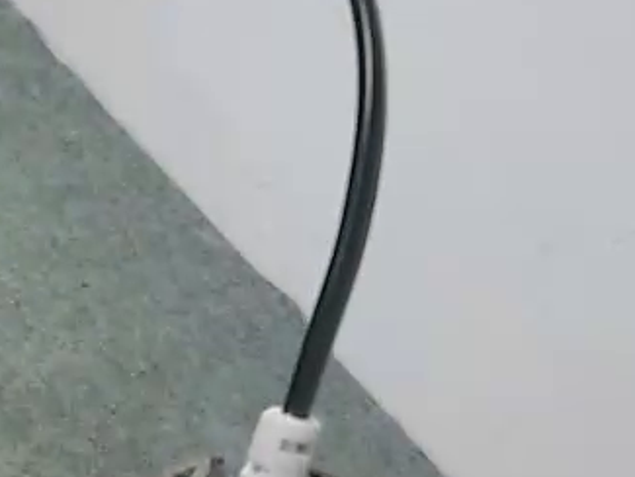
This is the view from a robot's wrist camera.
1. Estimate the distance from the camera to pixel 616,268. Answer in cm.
42.5cm.
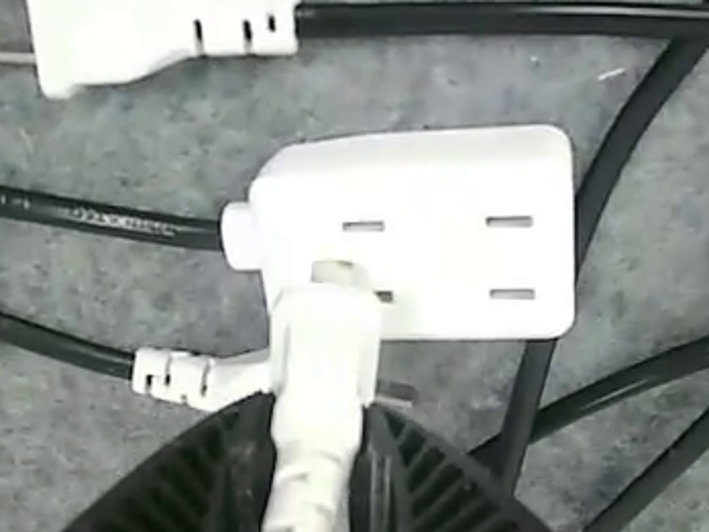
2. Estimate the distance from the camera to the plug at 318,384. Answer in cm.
12.9cm.
